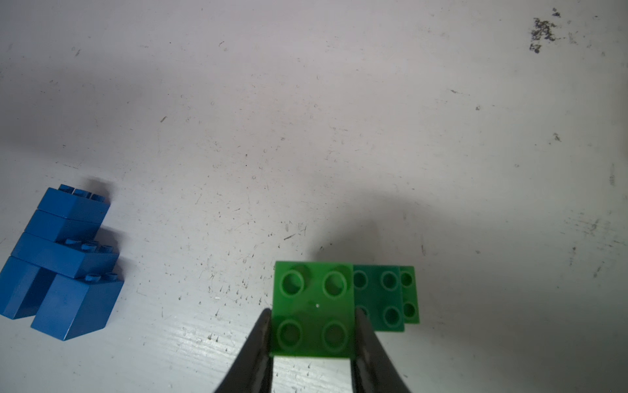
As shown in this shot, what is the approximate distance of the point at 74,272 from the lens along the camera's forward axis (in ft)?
0.577

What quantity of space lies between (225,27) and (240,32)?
0.071 ft

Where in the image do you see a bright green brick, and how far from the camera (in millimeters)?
(314,296), 85 millimeters

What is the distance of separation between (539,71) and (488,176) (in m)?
0.135

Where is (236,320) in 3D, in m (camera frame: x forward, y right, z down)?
(0.190, -0.065, 0.101)

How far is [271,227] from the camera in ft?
0.685

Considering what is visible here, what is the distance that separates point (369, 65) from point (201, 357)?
0.312 meters

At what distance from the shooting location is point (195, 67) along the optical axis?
261mm

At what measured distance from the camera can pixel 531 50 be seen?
245 millimetres

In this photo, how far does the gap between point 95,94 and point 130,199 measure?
5.45 inches

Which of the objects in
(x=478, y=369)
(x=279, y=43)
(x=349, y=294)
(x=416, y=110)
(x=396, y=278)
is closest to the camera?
(x=349, y=294)

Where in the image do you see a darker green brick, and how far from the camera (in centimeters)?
(379, 296), 11.8 centimeters

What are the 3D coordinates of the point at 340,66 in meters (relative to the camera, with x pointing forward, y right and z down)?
(0.251, 0.032, -0.135)

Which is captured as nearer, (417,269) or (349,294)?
(349,294)

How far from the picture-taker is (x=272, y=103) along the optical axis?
24.3 centimetres

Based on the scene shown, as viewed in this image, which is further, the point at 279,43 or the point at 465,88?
the point at 279,43

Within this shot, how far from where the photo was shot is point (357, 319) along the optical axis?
0.279 feet

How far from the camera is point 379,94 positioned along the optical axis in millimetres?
240

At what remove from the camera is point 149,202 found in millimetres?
220

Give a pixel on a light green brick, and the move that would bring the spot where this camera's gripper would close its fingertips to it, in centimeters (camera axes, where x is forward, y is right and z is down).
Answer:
(409, 296), offset (3.6, 5.7, 0.6)
